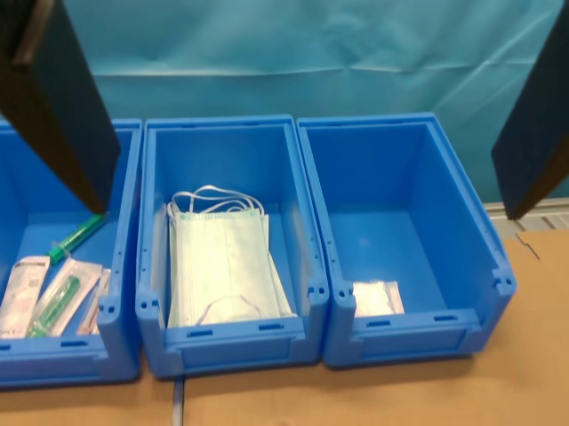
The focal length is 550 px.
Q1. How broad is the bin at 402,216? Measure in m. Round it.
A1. roughly 0.15 meters

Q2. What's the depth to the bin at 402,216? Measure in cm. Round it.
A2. About 65 centimeters.

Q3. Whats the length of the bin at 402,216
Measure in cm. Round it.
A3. Maybe 25 centimeters.

